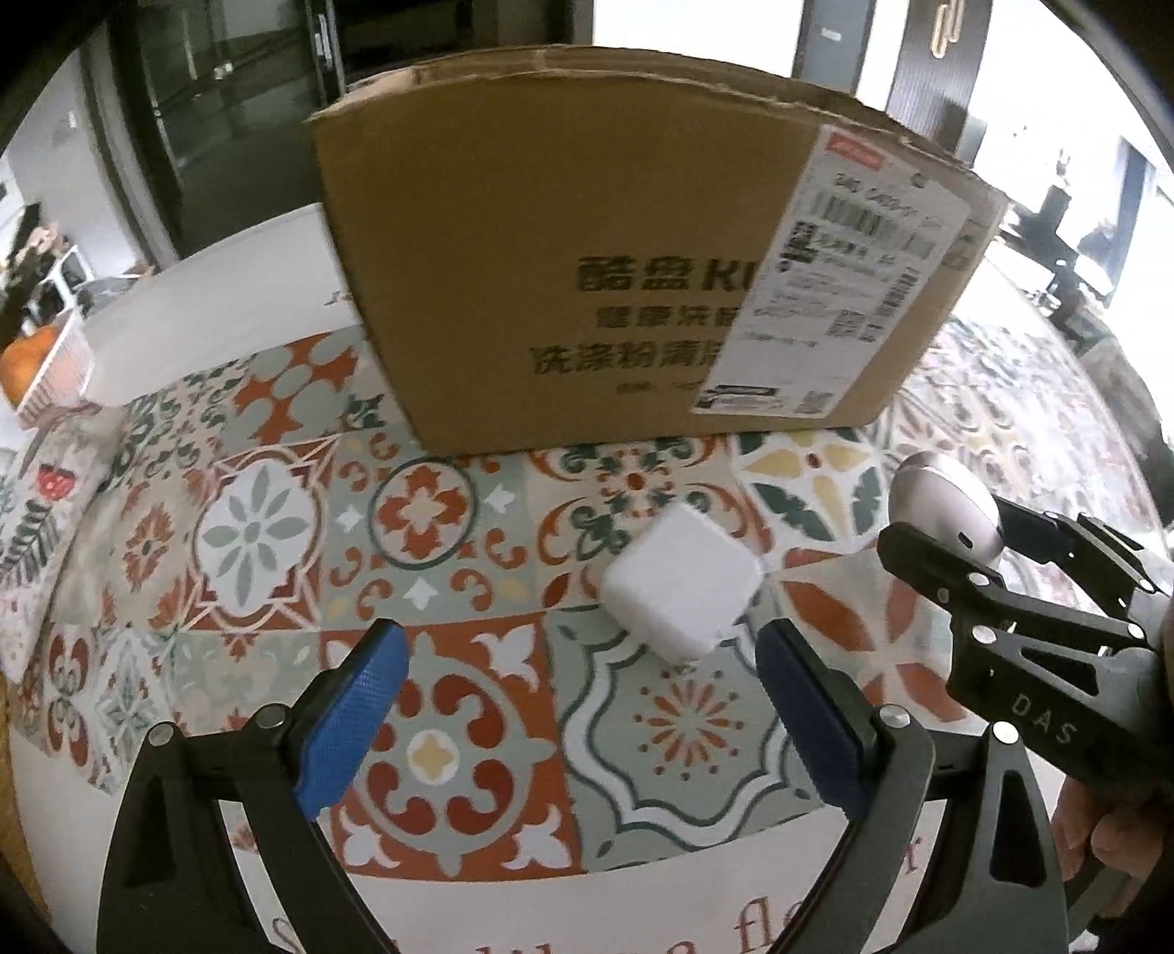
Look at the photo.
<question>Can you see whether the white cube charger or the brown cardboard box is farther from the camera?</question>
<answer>the white cube charger</answer>
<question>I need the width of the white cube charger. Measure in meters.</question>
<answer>0.042 m</answer>
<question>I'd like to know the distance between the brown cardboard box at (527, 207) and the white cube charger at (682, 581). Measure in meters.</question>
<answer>0.119 m</answer>
